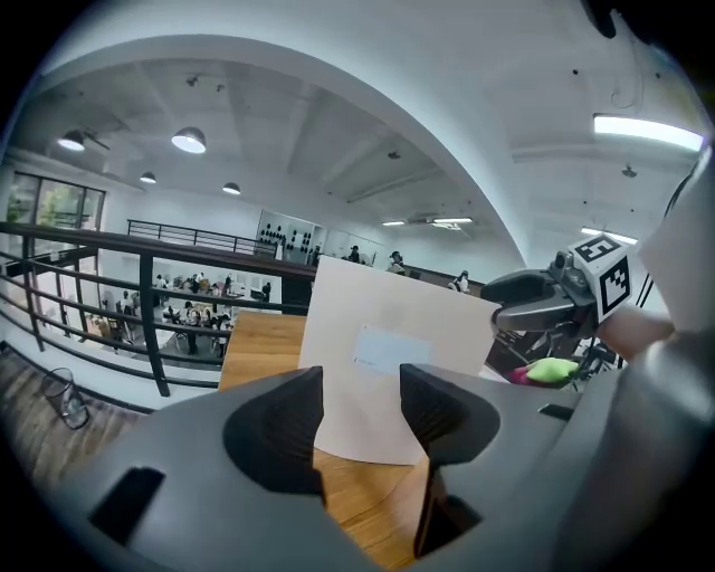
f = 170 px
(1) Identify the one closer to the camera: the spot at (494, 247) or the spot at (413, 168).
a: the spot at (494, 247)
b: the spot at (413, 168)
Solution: b
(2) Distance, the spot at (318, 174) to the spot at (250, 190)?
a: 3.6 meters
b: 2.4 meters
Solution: b
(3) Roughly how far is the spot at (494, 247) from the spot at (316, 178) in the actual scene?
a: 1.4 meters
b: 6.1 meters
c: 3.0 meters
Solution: b
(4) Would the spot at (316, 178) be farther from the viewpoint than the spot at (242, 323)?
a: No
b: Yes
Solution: b
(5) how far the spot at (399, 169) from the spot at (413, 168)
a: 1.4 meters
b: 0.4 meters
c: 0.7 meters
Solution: b
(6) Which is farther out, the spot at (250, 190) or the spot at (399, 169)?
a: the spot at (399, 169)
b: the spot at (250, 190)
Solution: b
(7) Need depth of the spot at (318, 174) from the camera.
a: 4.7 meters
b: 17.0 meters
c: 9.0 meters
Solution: a
